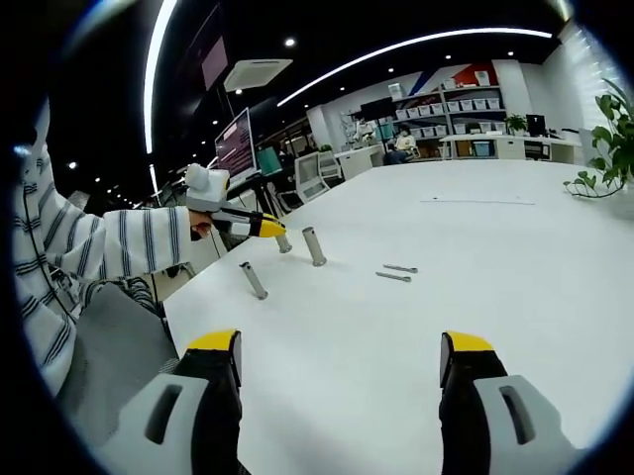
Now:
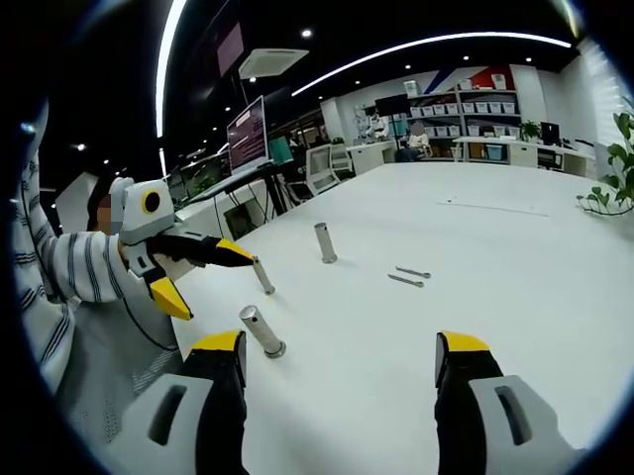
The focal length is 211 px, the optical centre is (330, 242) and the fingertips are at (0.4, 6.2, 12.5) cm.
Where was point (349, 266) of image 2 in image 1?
[339, 268]
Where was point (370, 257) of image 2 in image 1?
[360, 258]
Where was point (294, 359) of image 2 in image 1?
[288, 361]
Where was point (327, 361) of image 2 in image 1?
[319, 360]
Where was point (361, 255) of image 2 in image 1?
[350, 257]
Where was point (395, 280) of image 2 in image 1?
[383, 277]
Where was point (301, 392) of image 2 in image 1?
[296, 391]
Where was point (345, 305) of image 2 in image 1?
[335, 305]
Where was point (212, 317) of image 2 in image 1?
[207, 324]
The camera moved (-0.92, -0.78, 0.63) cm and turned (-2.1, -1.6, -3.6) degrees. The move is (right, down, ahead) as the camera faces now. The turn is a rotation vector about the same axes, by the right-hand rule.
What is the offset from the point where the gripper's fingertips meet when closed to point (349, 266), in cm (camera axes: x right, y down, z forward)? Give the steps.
Same point in image 1: (339, 268)
Lens distortion: small
Corrected for the turn = (339, 268) rotated by (2.1, 1.6, 3.6) degrees = (343, 261)
Disparity in x = 343 - 349 = -6 px, too small to triangulate
Estimated depth ≈ 32.1 cm
Right of the camera = (x - centre x) · depth / focal length = (349 - 330) · 32.1 / 211 = 2.9 cm
Down from the camera = (y - centre y) · depth / focal length = (266 - 242) · 32.1 / 211 = 3.7 cm
Offset = (right, down, depth) - fingertips = (2.9, 3.7, 32.1) - (0.4, 6.2, 12.5) = (2.5, -2.5, 19.6) cm
Between the fingers? no
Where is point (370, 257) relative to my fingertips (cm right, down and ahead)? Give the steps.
Same point in image 1: (360, 258)
Lens distortion: small
Corrected for the turn = (360, 258) rotated by (2.1, 1.6, 3.6) degrees = (365, 252)
Disparity in x = 365 - 370 = -5 px, too small to triangulate
Estimated depth ≈ 32.7 cm
Right of the camera ≈ 6.4 cm
Down from the camera ≈ 2.5 cm
Offset = (right, down, depth) - fingertips = (6.4, 2.5, 32.7) - (0.4, 6.2, 12.5) = (6.0, -3.7, 20.2) cm
Between the fingers? no
